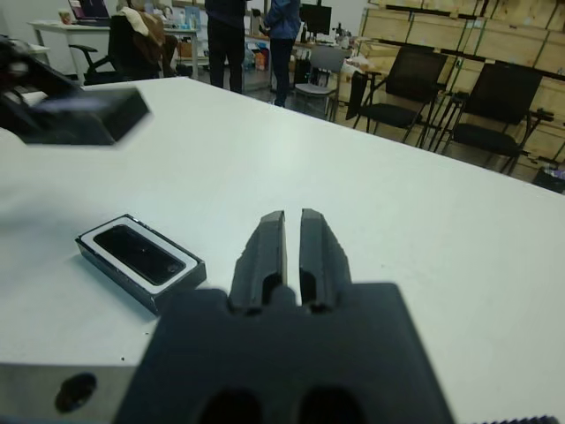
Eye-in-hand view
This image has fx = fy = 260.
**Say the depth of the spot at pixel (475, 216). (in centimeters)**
The spot at pixel (475, 216) sits about 37.7cm away.

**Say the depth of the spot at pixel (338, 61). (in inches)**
Roughly 96.5in.

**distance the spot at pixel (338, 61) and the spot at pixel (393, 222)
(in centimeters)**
It comes to 263.1cm.

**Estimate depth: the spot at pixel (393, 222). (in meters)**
Depth: 0.343m.

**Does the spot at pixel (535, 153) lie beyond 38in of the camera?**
Yes.

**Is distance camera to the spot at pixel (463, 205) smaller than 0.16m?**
No.

